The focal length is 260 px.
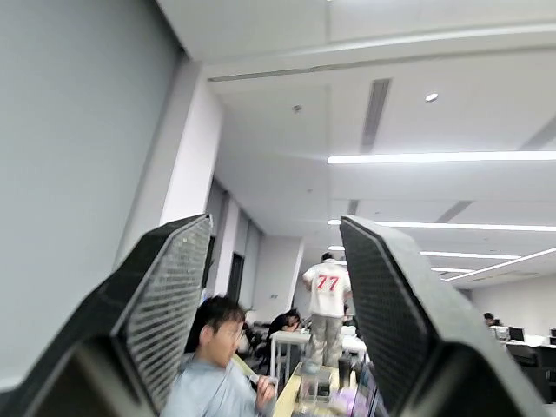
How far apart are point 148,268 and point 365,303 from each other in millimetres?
61

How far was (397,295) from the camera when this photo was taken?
0.199 ft

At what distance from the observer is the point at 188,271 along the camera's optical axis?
0.266 feet

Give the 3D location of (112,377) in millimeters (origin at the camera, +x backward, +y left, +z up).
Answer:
(-54, 34, -33)

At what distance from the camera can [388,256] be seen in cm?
6.6

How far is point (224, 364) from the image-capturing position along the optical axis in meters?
0.991

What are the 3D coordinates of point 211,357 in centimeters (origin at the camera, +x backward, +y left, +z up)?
(-97.9, 24.4, -52.6)

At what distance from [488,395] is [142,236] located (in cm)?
8.2

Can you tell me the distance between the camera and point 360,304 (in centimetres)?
8.4

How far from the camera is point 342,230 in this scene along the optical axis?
97 millimetres

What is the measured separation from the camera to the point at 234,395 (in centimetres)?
95.2

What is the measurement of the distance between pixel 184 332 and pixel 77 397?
3.4cm

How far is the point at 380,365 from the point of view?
0.071 m

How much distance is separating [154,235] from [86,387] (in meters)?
0.036

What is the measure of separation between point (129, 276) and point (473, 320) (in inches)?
2.90

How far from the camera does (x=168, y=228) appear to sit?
7.7 centimetres

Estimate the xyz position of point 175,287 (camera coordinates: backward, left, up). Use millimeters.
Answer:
(-72, 28, -20)

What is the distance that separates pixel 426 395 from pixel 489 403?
1.4cm
